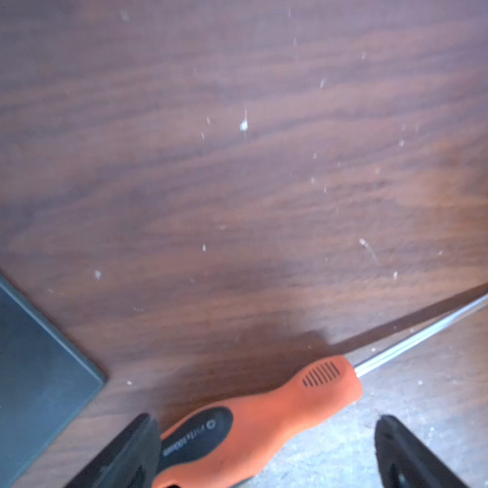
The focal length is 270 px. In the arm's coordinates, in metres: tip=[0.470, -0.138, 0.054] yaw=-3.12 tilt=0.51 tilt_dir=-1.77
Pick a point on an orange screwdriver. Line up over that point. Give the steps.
Orange screwdriver: at (294, 393)
Going straight down, the gripper lands at: (257, 393)
Offset right in the image ≈ 0.016 m
Offset up in the image ≈ 0.001 m
Image right, in the arm's axes = (cos(yaw), sin(yaw)) = (cos(-3.12), sin(-3.12)) = (-1.000, -0.022)
Image up, in the arm's axes = (-sin(yaw), cos(yaw)) = (0.022, -1.000)
Move = offset right × image right + offset up × image up = 0.016 × (-1.000, -0.022) + 0.001 × (0.022, -1.000) = (-0.016, -0.001) m
New position = tip + move = (0.470, -0.138) + (-0.016, -0.001) = (0.454, -0.139) m
Distance to move = √((-0.016)² + (-0.001)²) = 0.016 m
Lined up before the move (within 0.02 m)? 0.016 < 0.02, so yes
